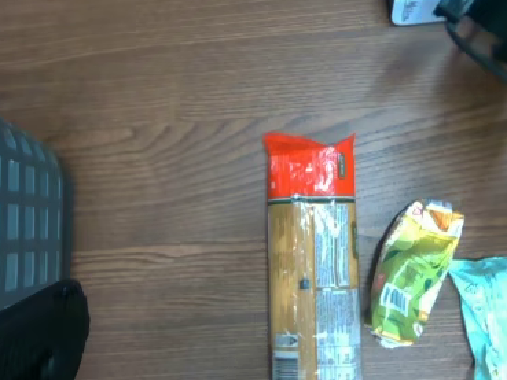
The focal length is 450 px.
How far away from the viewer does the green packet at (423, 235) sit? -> Looks like 40.6 centimetres.
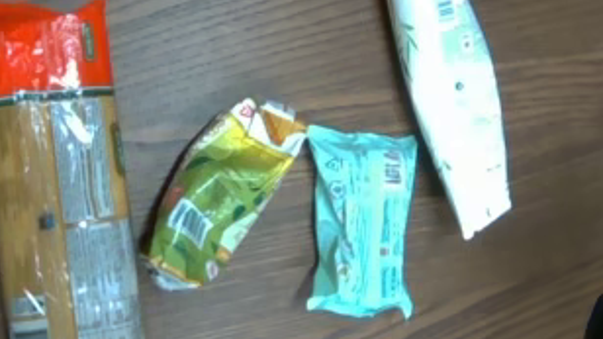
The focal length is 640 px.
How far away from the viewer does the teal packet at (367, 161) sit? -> Looks like 44.3 centimetres.
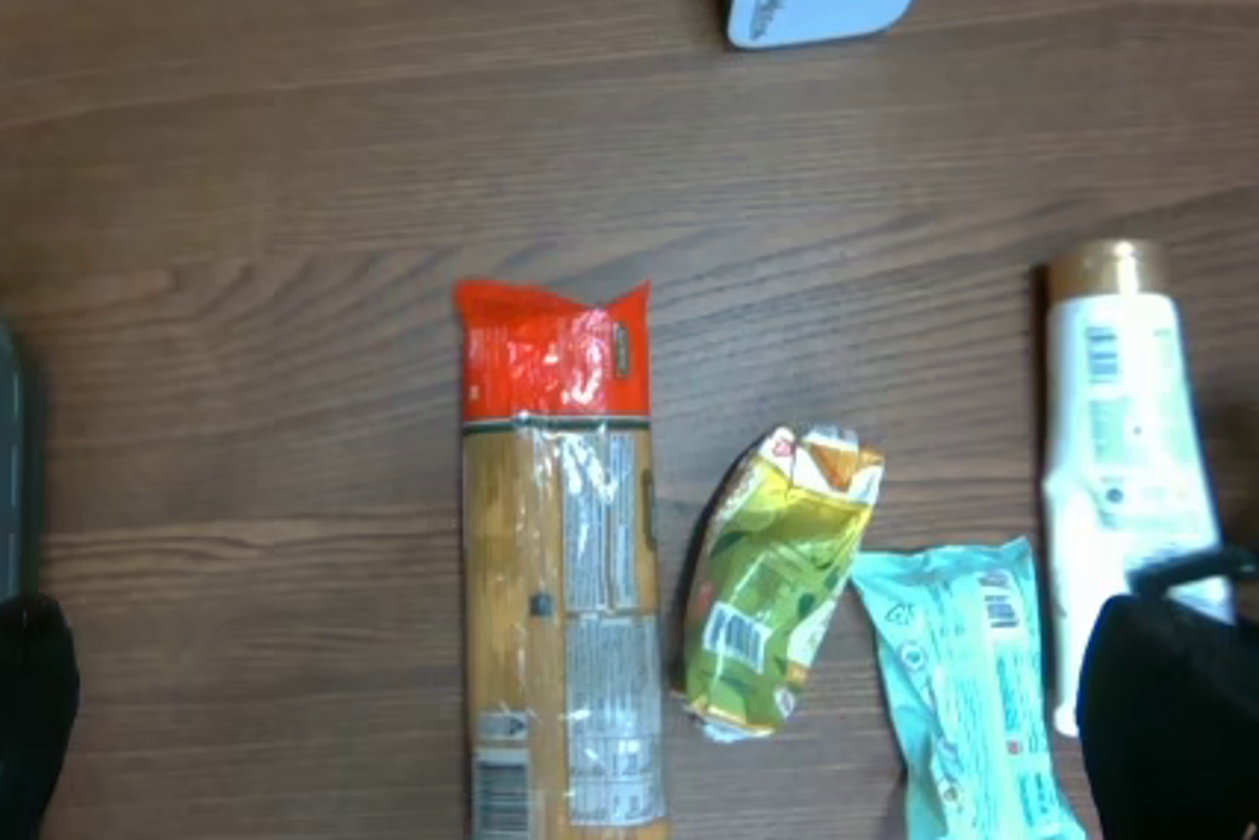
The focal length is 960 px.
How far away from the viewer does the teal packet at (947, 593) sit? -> Looks like 41.6 centimetres.
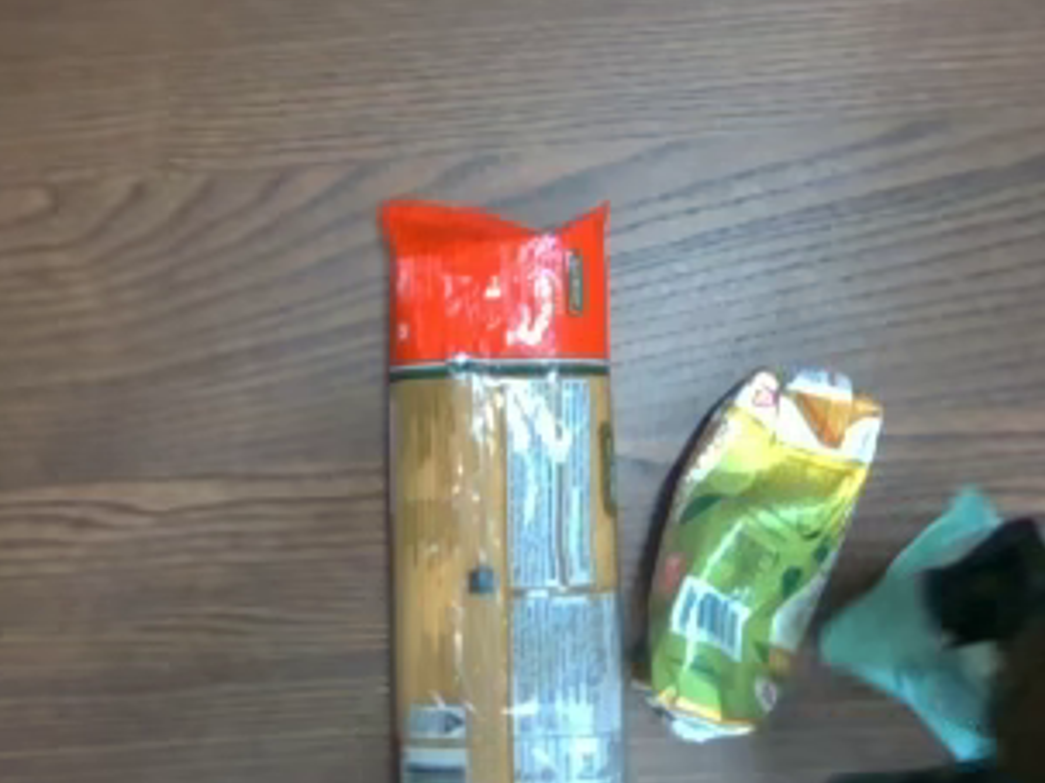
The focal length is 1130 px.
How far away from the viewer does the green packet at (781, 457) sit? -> Looks like 40.6 centimetres.
